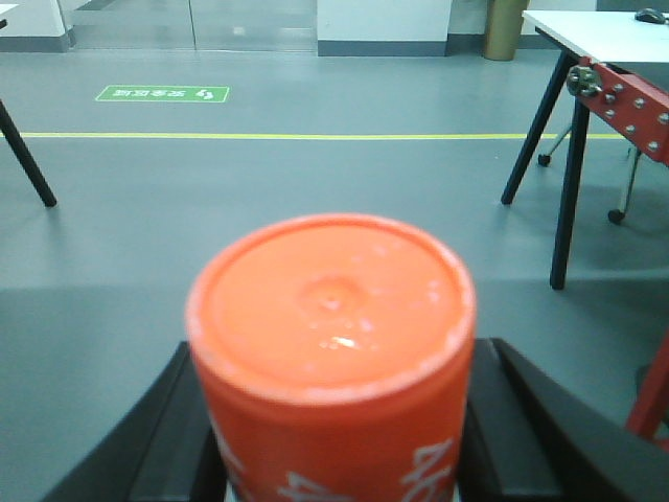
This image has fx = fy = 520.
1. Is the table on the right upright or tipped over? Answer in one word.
Upright
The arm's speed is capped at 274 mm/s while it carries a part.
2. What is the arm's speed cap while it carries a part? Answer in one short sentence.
The arm's speed cap is 274 mm/s while it carries a part.
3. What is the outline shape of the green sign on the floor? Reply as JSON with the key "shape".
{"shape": "rectangle"}
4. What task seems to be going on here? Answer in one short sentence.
A gripper seems to be holding an object up close to the camera.
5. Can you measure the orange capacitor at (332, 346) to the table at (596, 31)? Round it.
around 166 centimetres
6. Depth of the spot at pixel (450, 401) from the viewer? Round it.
around 9 centimetres
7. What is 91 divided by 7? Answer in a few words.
It is 13.
